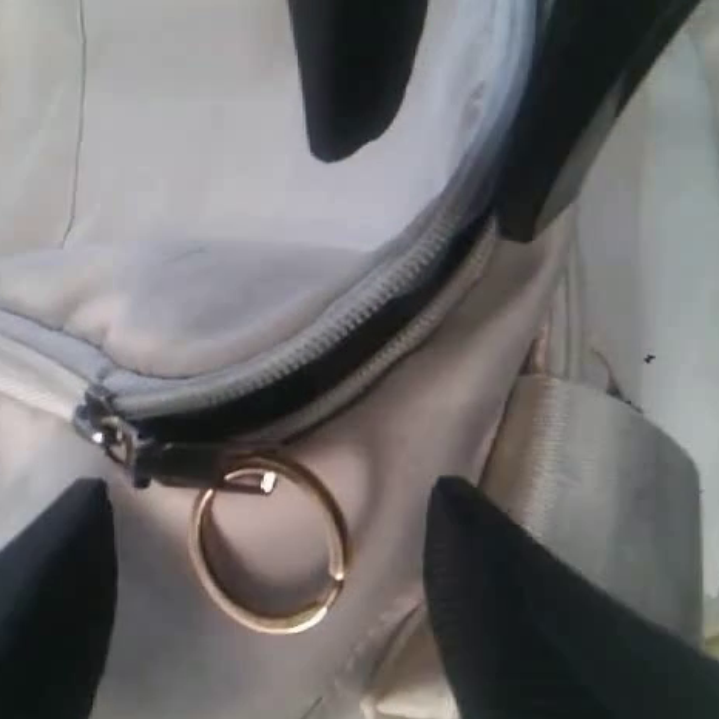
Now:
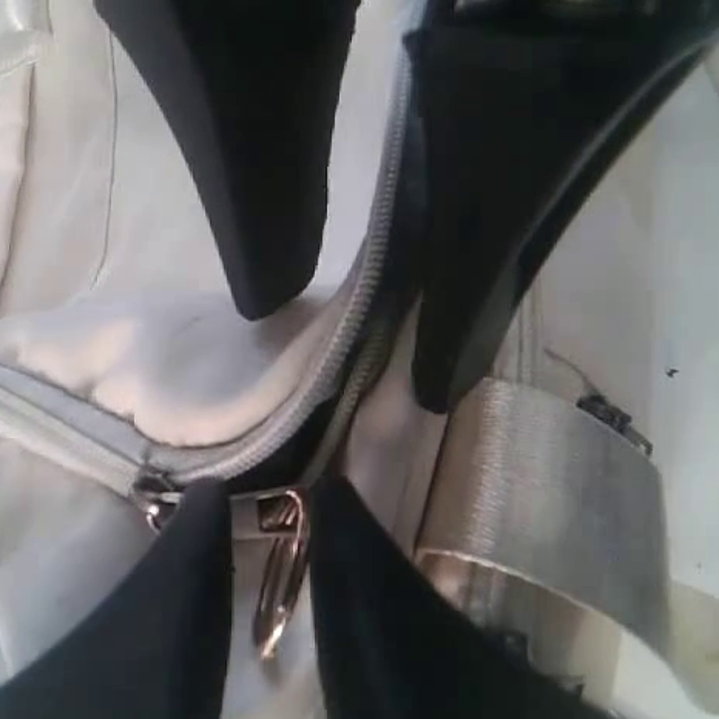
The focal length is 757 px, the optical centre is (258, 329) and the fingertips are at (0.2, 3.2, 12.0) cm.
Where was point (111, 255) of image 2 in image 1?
[81, 218]
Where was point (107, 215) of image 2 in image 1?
[74, 174]
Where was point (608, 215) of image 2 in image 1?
[607, 190]
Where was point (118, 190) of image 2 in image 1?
[87, 148]
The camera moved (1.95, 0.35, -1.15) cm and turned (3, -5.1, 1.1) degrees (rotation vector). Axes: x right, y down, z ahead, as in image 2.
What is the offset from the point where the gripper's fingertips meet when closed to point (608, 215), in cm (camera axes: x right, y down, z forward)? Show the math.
Match in image 1: (607, 190)
Lens distortion: small
Without the rotation = (607, 190) rotated by (-3, 5.1, -1.1) degrees = (686, 218)
Disparity in x = 686 - 608 = 78 px
Pixels from centre = 686 - 258 = 428 px
Depth = (focal length * move right - pixels from centre * move ahead) / disparity = (757 * 1.95 - 428 * (-1.15)) / 78 = (1476.15 - (-492.2)) / 78 = 1968.35 / 78 = 25.2 cm
Right of the camera = (x - centre x) * depth / focal length = (608 - 258) * 25.2 / 757 = 11.7 cm
Down from the camera = (y - centre y) * depth / focal length = (215 - 329) * 25.2 / 757 = -3.8 cm
Offset = (right, down, depth) - fingertips = (11.7, -3.8, 25.2) - (0.2, 3.2, 12.0) = (11.5, -7.0, 13.2) cm
Between the fingers? no
